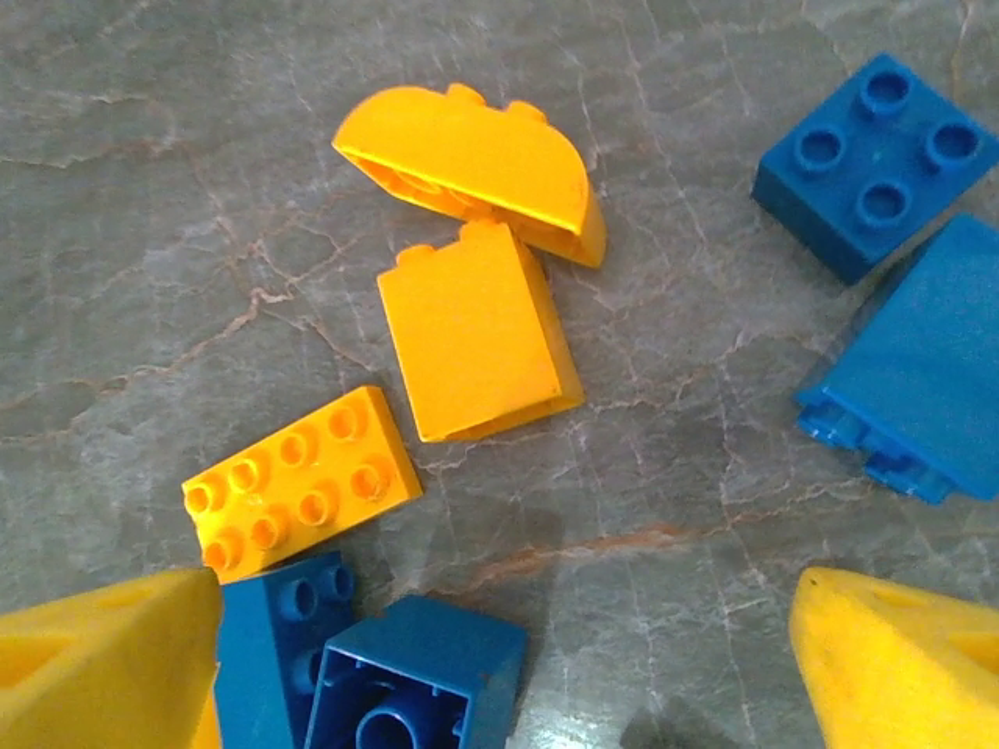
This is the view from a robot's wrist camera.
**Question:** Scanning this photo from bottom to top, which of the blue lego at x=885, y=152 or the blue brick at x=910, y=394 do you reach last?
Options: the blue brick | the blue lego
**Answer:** the blue lego

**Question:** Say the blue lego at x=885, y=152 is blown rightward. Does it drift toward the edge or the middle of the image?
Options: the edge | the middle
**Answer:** the edge

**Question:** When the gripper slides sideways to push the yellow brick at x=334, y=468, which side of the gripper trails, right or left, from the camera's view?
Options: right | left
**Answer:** right

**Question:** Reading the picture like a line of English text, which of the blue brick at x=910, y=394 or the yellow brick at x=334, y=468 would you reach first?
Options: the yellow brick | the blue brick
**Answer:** the yellow brick

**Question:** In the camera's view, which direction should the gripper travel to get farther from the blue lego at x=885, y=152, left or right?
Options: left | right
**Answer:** left

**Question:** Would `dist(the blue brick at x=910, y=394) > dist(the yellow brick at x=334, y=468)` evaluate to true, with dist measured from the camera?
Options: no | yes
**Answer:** no

